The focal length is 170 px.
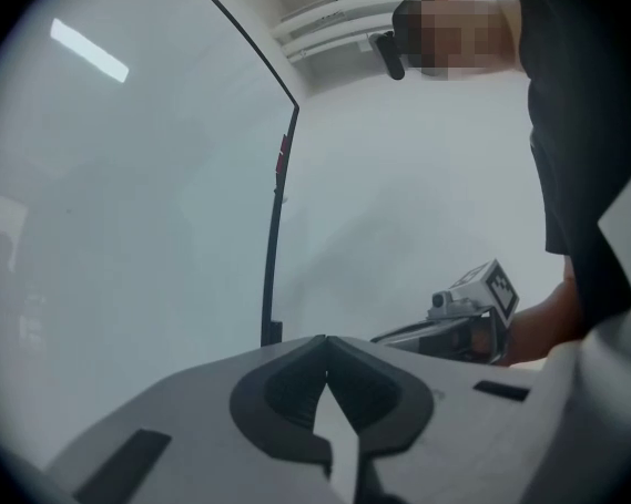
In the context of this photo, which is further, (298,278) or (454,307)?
(298,278)

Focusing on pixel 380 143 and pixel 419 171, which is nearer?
pixel 419 171

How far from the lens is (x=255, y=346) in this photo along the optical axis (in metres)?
0.24

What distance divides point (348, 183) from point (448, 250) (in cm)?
48.5

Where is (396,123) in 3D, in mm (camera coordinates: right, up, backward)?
(397, 652, -664)

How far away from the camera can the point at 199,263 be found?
0.18 metres

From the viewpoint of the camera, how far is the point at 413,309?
1.505ft

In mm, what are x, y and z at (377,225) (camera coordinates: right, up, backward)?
(229, 100, -590)

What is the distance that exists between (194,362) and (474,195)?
82.7 centimetres

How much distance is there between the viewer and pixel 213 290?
7.80 inches

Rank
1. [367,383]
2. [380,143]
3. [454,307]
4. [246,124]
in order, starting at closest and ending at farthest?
1. [367,383]
2. [454,307]
3. [246,124]
4. [380,143]

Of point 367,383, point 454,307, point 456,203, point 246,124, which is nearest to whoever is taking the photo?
point 367,383

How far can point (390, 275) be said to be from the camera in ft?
1.71

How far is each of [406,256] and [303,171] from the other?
0.68m

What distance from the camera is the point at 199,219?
18.8cm

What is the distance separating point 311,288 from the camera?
648 mm

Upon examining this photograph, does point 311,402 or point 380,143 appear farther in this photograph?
point 380,143

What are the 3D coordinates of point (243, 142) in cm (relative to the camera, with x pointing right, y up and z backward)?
(-12.8, 19.2, -25.3)

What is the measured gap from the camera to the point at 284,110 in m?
0.36

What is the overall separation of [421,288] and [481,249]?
0.784ft

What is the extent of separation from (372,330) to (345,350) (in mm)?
494

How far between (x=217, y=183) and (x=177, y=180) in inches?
2.30

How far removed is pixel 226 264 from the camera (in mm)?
221
